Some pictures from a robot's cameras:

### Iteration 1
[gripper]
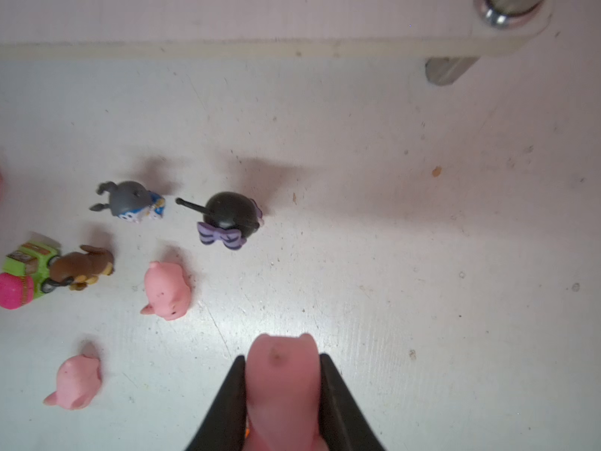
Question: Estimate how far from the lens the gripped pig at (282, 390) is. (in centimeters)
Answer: roughly 7.8 cm


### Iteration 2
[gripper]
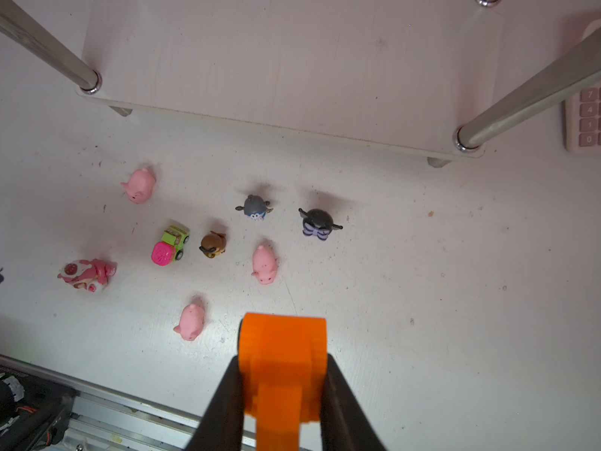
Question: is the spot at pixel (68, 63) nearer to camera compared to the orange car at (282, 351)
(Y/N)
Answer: N

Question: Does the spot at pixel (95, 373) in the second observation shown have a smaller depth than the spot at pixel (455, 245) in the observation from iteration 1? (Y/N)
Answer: N

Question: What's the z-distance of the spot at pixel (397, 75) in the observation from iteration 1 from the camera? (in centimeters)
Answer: roughly 20.3 cm


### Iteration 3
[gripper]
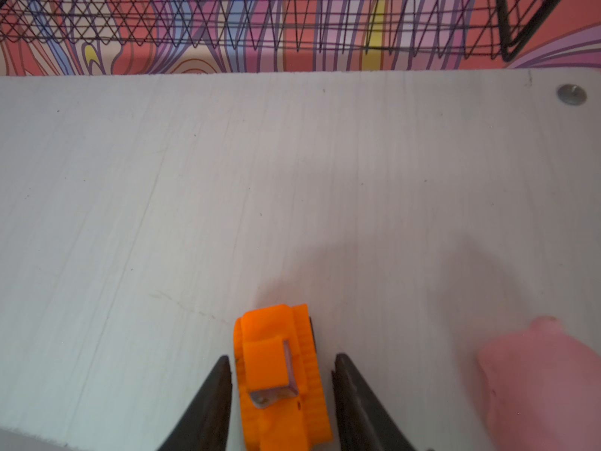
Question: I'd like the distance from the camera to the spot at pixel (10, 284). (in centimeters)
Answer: roughly 12.4 cm

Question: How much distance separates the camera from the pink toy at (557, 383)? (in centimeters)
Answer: roughly 7.5 cm


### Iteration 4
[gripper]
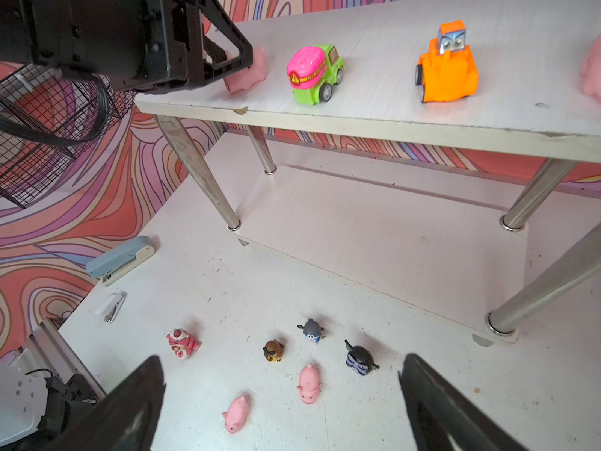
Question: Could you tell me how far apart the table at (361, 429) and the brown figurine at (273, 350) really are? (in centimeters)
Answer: roughly 16.3 cm

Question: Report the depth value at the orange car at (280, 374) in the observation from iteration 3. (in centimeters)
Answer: roughly 7.0 cm

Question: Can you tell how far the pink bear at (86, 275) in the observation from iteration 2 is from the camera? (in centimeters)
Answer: roughly 31.2 cm


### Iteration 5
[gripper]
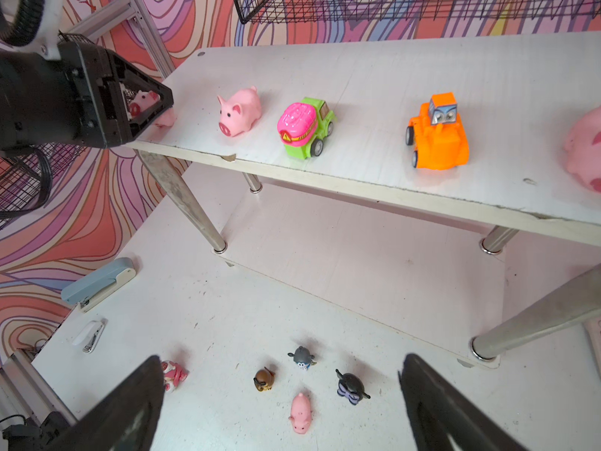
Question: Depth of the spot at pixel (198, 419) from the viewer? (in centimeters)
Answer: roughly 42.4 cm

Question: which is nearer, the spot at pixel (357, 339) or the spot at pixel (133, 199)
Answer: the spot at pixel (357, 339)

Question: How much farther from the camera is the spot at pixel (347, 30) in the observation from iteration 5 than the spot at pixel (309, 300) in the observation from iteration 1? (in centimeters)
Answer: 26.4 cm

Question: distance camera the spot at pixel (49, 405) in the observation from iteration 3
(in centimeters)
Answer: roughly 10.2 cm

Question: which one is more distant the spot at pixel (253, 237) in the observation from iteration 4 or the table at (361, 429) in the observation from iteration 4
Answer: the spot at pixel (253, 237) in the observation from iteration 4

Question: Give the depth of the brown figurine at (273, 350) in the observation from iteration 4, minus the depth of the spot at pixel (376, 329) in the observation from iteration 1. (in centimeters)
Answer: 20.2 cm

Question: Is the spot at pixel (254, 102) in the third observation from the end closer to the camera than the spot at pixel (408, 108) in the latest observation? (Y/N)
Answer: Y

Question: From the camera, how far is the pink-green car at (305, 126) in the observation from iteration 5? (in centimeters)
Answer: roughly 18.8 cm

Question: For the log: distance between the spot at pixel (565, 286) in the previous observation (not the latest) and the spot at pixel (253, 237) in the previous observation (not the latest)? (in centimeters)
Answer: roughly 43.0 cm

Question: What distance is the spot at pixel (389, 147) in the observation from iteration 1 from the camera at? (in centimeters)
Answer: roughly 20.6 cm

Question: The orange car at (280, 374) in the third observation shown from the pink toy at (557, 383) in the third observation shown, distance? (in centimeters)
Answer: roughly 7.6 cm

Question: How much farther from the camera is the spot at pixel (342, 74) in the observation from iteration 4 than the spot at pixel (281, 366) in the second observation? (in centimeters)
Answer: 15.3 cm

